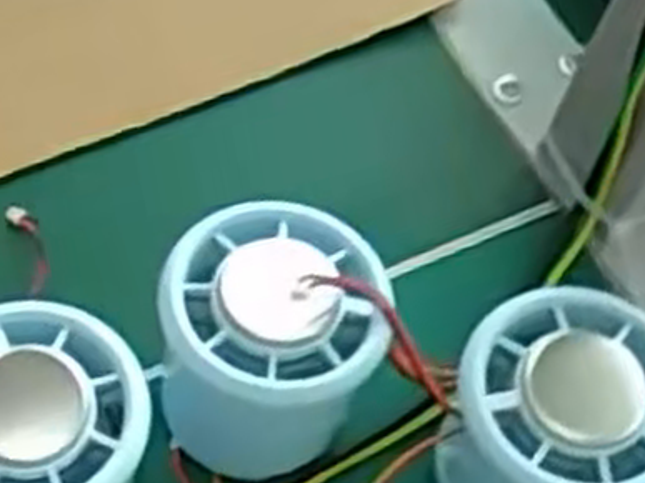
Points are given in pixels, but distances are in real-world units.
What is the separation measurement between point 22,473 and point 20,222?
4.36 inches

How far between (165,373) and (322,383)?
7.2 cm

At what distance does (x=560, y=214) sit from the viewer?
16.32 inches

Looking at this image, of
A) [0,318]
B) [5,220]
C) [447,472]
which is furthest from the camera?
[5,220]

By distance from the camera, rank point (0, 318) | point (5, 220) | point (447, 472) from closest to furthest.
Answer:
point (0, 318)
point (447, 472)
point (5, 220)

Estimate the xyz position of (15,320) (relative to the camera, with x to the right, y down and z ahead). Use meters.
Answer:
(-0.073, 0.019, 0.316)

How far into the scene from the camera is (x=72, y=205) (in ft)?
1.330

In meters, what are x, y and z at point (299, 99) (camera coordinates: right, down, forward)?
(-0.008, -0.045, 0.432)

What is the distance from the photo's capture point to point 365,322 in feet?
1.082

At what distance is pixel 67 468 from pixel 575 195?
180mm

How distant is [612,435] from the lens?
32.1cm

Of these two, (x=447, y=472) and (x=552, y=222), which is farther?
(x=552, y=222)

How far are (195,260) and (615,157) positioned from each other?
0.126 metres

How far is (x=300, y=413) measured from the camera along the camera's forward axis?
359mm

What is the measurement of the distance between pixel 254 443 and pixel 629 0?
149mm

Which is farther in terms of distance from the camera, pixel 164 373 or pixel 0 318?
pixel 164 373

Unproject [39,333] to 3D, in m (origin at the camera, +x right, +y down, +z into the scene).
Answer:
(-0.067, 0.022, 0.315)

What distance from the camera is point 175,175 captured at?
420mm

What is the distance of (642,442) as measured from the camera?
32.5 centimetres

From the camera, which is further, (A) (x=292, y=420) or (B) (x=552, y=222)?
(B) (x=552, y=222)

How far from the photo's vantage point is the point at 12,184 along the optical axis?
0.397 meters

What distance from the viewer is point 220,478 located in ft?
1.171
